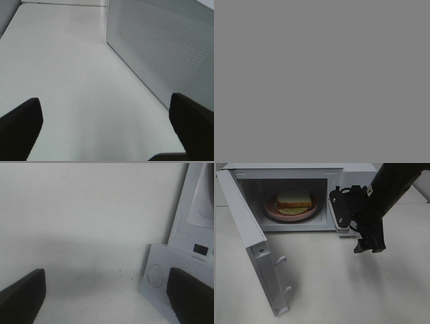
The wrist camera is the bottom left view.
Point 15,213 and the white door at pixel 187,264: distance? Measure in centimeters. 23.4 cm
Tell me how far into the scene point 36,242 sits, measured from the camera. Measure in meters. 0.236 m
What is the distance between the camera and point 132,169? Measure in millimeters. 267 mm
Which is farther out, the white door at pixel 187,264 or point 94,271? point 94,271
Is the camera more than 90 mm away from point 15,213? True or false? true
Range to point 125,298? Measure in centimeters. 32.0 cm
